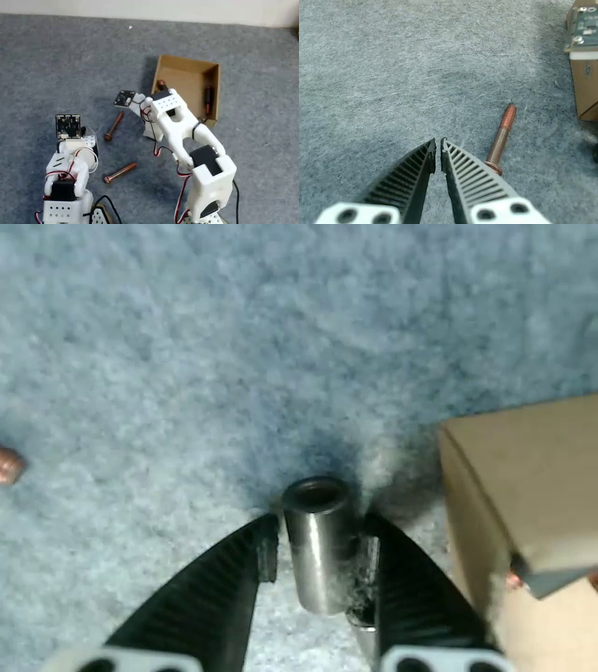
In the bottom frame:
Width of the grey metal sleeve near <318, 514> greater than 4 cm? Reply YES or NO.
NO
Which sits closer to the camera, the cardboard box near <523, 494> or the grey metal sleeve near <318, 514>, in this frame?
cardboard box
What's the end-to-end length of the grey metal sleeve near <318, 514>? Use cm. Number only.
3.6
